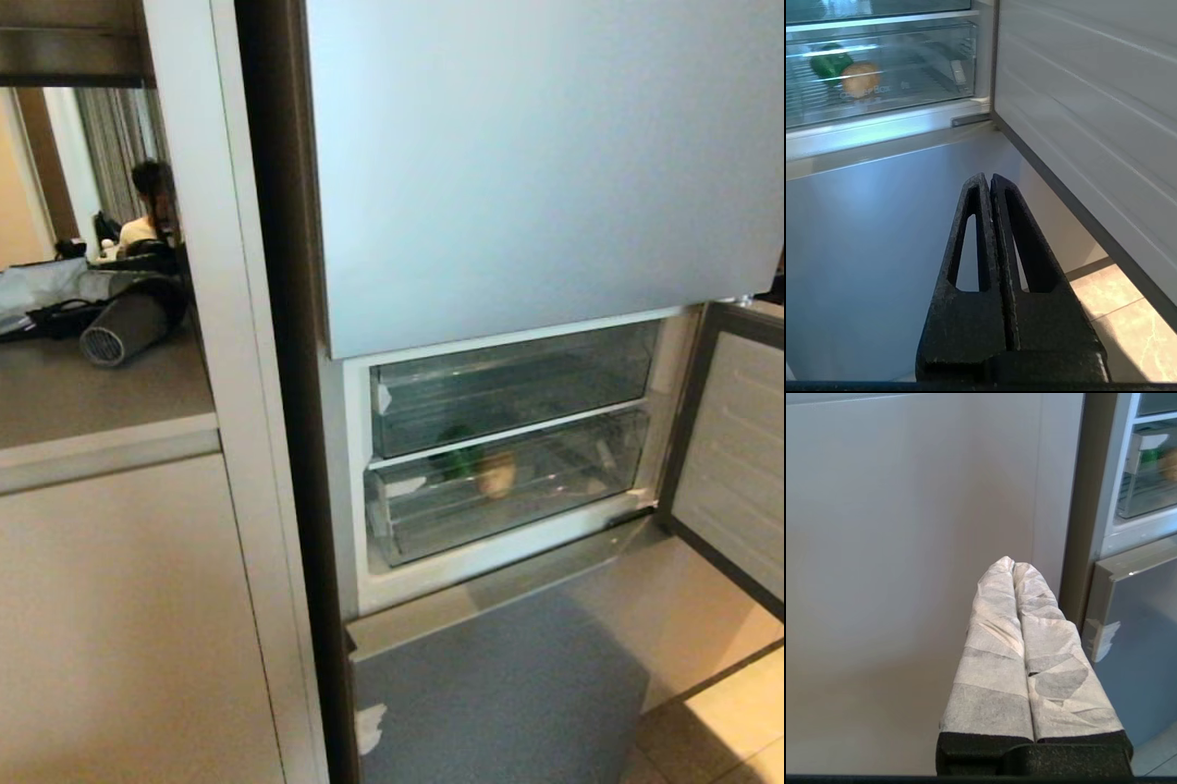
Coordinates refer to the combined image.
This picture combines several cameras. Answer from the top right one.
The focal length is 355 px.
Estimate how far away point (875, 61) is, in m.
0.65
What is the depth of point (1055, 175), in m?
0.52
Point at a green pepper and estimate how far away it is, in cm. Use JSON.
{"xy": [830, 63], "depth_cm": 62.2}
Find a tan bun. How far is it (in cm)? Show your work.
Position in the image: (861, 78)
Endpoints: (841, 80), (880, 80)
Apparent size = 880 - 841 = 39 px
Real size ≈ 7.0 cm
Distance from the camera = focal length × real size / apparent size = 355 × 7.0 / 39 = 63.7 cm
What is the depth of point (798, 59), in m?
0.59
